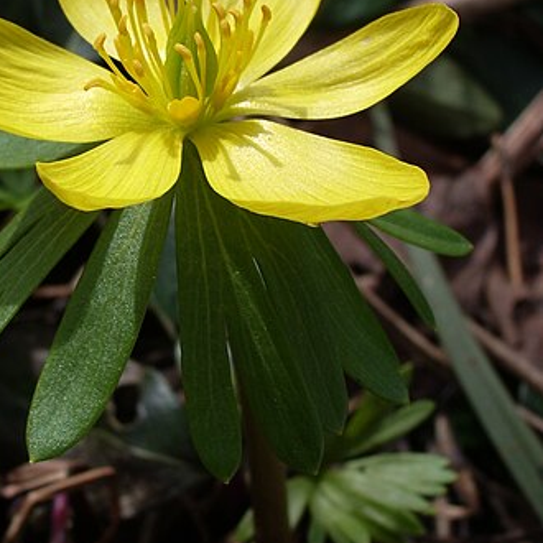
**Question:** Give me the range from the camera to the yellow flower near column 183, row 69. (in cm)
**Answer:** About 11 centimetres from the camera.

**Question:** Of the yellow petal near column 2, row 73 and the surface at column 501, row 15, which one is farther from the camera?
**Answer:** The surface at column 501, row 15 sits farther back.

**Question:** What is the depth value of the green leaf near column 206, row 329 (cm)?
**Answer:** Maybe 10 centimetres.

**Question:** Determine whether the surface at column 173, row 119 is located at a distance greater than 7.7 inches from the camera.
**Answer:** No

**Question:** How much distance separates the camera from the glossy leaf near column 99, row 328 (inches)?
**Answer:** 4 inches from the camera.

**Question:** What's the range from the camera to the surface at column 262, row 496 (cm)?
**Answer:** 11 centimetres or so.

